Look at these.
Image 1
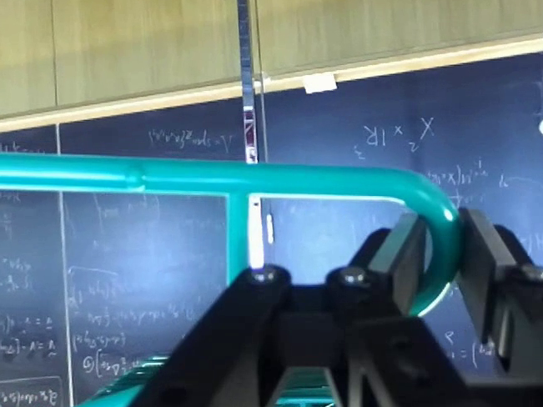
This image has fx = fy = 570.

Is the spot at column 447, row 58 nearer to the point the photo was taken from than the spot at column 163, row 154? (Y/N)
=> Y
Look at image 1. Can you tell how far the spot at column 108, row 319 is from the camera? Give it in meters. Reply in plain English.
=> It's 2.58m away.
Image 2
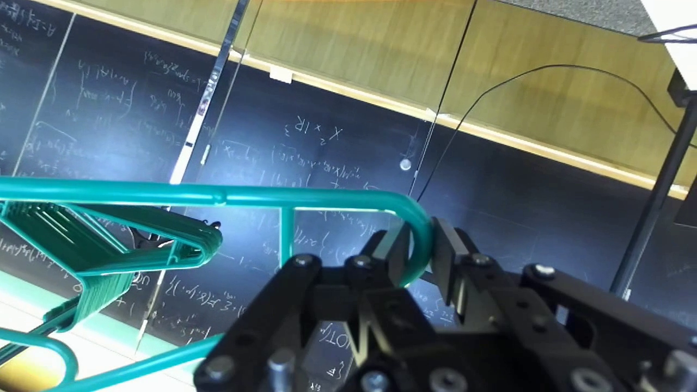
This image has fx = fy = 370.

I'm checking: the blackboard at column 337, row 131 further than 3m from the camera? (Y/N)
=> N
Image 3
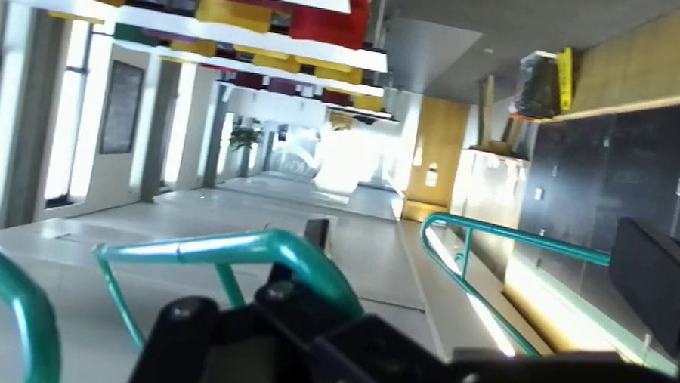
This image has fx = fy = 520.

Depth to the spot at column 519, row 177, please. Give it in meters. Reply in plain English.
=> It's roughly 6.43m from the lens.
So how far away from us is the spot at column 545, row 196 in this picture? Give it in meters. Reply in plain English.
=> Close to 5.19m.
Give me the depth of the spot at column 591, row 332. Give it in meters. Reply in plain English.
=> Roughly 3.88m from the viewpoint.
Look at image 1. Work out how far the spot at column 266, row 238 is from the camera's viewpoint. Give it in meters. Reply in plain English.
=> Close to 2.20m.
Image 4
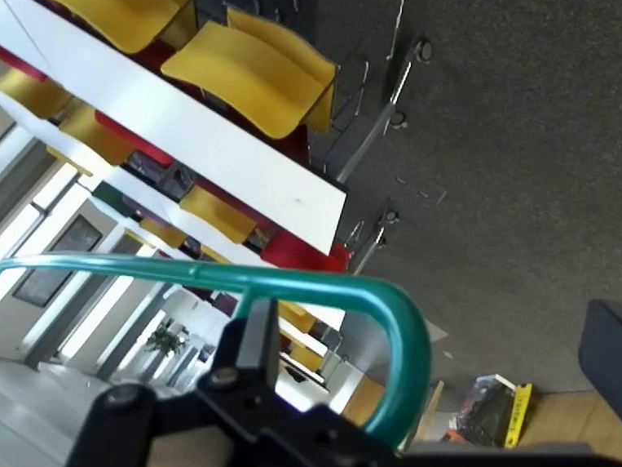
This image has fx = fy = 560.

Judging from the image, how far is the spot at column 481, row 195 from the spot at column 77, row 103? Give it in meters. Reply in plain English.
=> approx 2.56m
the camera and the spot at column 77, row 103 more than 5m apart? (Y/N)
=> N
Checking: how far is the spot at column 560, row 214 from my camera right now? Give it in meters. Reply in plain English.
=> I'd estimate 2.51m.
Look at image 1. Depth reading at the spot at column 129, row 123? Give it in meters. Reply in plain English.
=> Approximately 2.49m.
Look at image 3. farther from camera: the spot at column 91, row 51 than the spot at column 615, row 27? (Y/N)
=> Y
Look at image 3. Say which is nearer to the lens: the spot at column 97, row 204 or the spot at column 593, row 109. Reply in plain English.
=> The spot at column 593, row 109.
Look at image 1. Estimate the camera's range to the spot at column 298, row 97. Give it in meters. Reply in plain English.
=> Roughly 2.12m from the viewpoint.
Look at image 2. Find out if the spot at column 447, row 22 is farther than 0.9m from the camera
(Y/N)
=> Y
